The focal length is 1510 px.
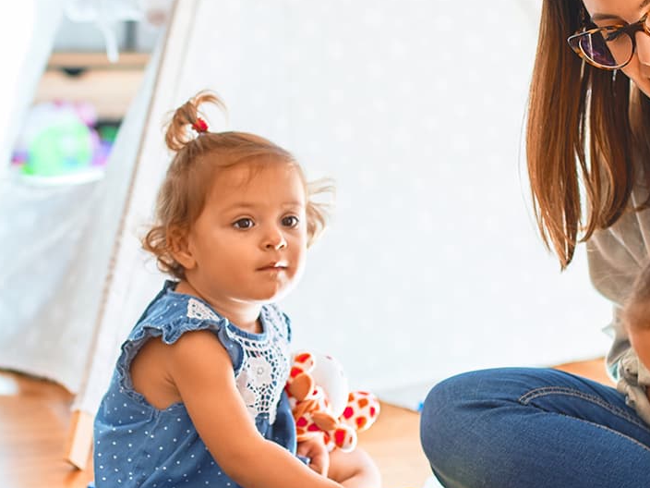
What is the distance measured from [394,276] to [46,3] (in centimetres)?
78

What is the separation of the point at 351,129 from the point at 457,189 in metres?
0.22

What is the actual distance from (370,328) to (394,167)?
26cm

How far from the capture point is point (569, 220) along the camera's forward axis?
4.74 feet

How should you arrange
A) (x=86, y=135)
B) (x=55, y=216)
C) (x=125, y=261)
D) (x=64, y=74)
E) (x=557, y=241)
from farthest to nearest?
(x=64, y=74)
(x=86, y=135)
(x=55, y=216)
(x=125, y=261)
(x=557, y=241)

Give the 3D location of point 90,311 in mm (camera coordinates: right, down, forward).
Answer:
(-347, 100, 2243)

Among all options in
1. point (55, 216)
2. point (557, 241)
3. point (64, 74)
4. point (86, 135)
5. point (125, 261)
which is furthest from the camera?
point (64, 74)

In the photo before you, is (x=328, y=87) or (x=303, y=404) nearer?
(x=303, y=404)

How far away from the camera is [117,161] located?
2.32 metres

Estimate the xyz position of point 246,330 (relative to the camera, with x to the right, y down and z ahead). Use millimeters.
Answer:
(-82, 89, 1560)

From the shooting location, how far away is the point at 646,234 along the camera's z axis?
58.4 inches

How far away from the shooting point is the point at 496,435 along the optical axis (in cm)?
150

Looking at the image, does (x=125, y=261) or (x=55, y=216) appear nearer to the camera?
(x=125, y=261)

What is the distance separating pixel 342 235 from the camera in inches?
91.9

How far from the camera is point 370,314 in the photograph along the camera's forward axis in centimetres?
233

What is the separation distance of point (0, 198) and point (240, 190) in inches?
46.7

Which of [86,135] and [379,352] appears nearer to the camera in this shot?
[379,352]

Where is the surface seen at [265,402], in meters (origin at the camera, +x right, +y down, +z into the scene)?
(-0.06, 0.16, 1.57)

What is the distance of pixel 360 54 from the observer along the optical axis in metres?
2.34

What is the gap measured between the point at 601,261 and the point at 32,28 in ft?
4.53

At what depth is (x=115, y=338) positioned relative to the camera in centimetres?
204

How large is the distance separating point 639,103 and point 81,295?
1.11 metres

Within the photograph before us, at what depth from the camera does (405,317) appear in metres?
2.37
